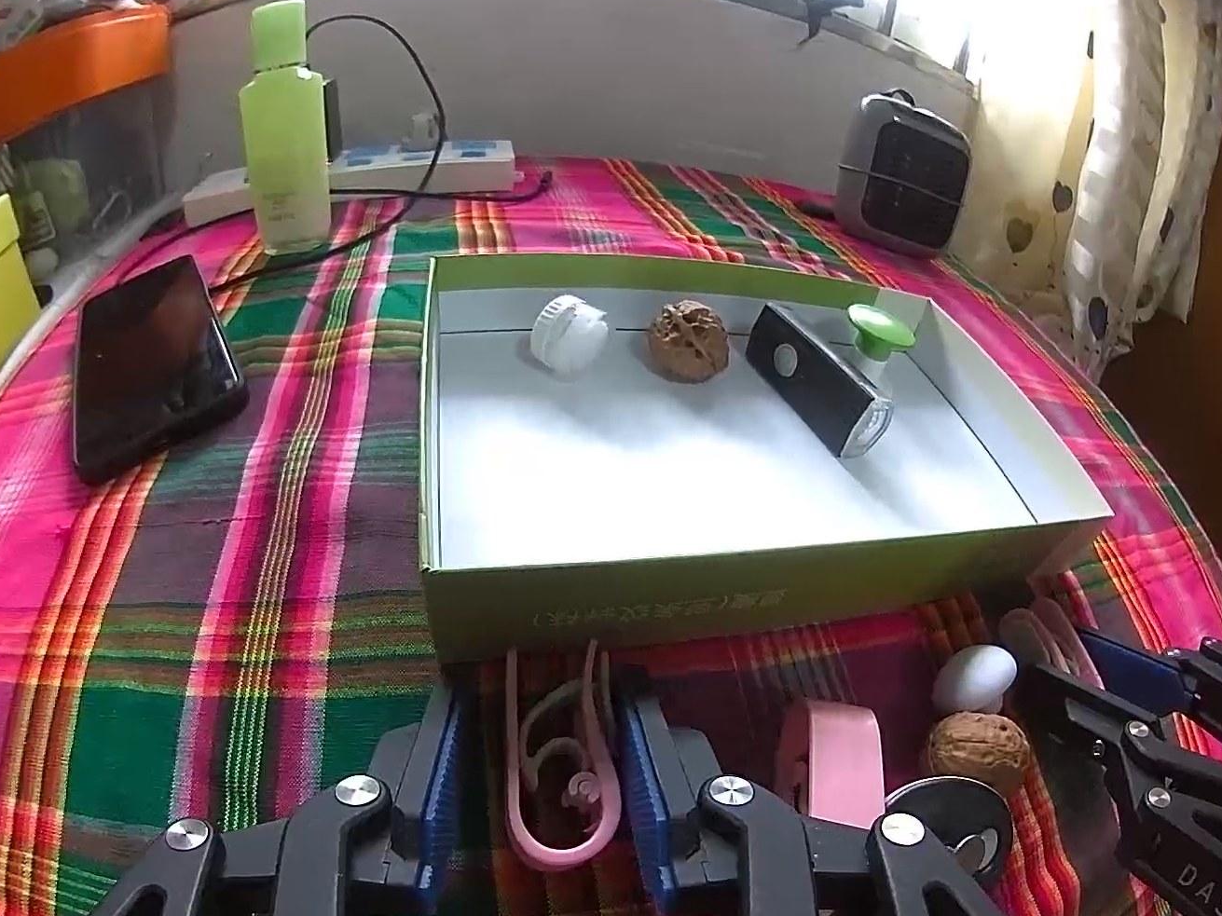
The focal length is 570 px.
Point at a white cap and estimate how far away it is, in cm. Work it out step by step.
Pixel: (568, 336)
Edge pixels: (535, 318), (600, 354)
Apparent span = sqrt((600 - 535)^2 + (354 - 318)^2) = 74 px
Real span: about 2.6 cm
Depth = focal length * real span / apparent span = 570 * 2.6 / 74 = 20.0 cm
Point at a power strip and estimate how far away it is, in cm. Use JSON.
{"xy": [393, 169], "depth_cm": 33.3}
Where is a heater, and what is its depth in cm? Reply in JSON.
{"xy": [906, 173], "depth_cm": 31.9}
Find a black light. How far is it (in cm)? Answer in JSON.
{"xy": [817, 378], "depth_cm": 18.7}
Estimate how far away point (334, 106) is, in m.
0.321
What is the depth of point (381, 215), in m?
0.319
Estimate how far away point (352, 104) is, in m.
0.429
